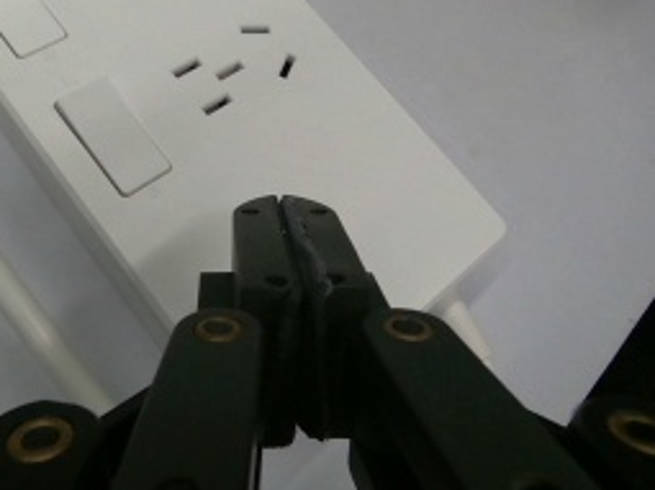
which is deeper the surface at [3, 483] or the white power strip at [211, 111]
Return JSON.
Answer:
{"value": "white power strip at [211, 111]"}
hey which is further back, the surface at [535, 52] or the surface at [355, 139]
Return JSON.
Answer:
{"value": "surface at [535, 52]"}
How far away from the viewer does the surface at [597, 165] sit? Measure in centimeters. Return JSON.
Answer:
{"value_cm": 20.7}
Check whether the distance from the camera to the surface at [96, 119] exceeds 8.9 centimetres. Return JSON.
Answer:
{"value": true}
